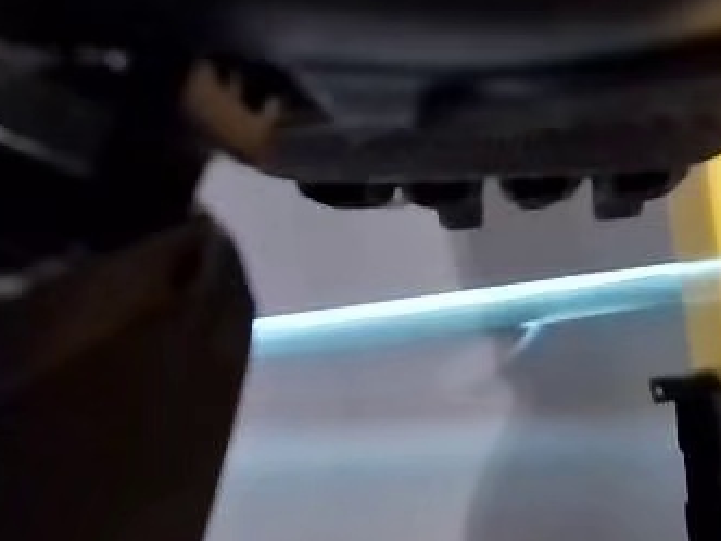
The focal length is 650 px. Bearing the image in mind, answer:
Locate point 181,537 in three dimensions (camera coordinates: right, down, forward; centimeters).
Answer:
(-1.9, 2.9, 7.1)

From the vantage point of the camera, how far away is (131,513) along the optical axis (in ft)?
0.21

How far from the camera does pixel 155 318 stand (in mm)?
63

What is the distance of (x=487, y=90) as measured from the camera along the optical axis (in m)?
0.06

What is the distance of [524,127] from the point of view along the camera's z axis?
65mm

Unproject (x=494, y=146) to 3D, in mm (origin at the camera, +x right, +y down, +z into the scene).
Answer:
(14, -13, 70)

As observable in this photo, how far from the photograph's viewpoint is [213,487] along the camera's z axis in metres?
0.07

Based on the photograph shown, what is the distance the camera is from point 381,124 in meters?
0.07

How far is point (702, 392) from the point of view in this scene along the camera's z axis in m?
0.21

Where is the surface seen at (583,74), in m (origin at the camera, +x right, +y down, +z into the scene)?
(0.019, -0.016, 0.055)

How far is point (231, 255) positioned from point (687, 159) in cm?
5.3

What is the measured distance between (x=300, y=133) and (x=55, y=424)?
1.39 inches

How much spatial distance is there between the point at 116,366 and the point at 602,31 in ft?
0.16

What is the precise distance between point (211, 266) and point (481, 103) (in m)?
0.03

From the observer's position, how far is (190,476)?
0.229 feet

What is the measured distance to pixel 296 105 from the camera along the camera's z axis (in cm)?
6.5
